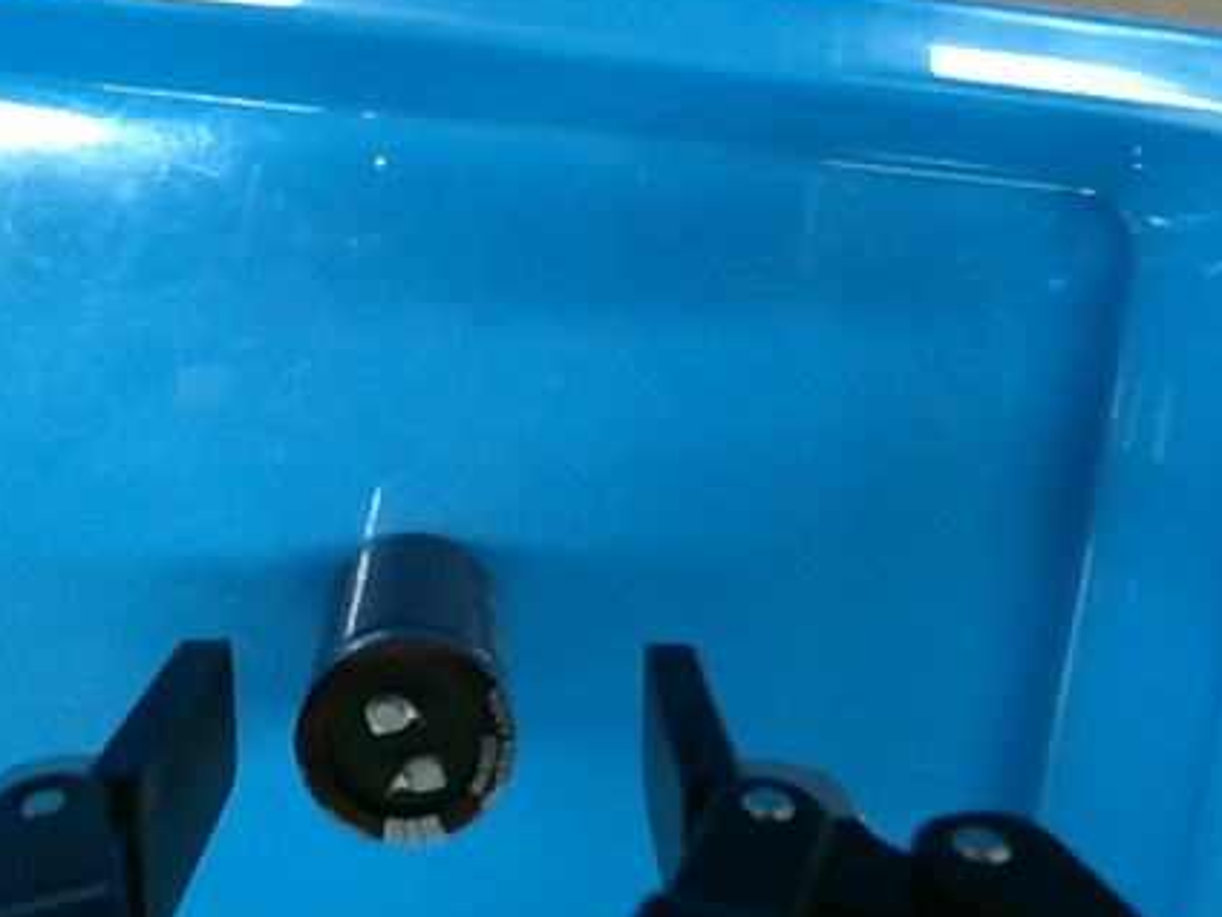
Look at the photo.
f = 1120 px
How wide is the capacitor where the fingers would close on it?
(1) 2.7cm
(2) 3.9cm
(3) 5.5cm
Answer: (1) 2.7cm
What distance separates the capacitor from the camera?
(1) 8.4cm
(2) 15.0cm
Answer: (2) 15.0cm
